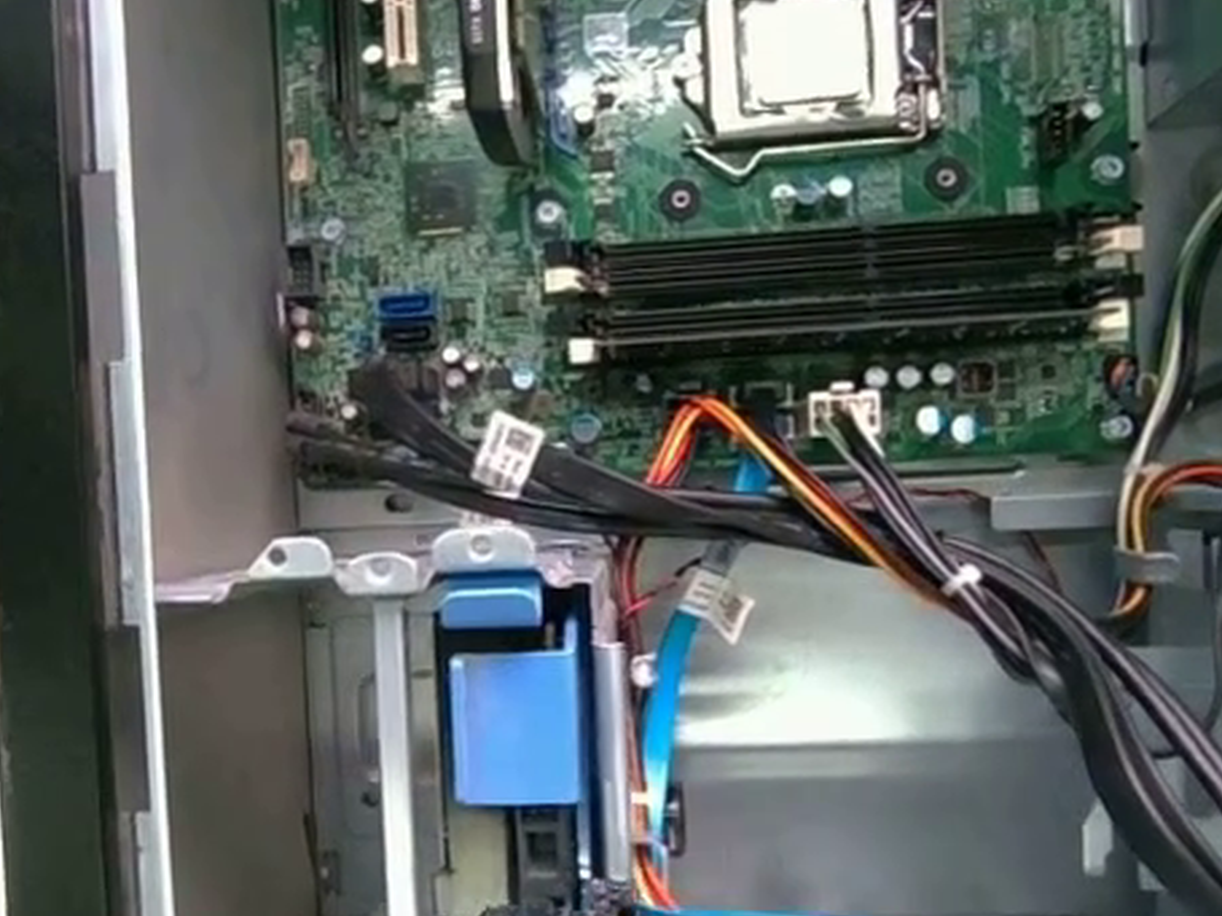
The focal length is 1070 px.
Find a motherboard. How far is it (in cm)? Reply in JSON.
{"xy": [774, 146], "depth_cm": 30.8}
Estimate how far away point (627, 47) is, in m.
0.314
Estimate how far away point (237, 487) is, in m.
0.283
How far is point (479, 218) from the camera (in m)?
0.320
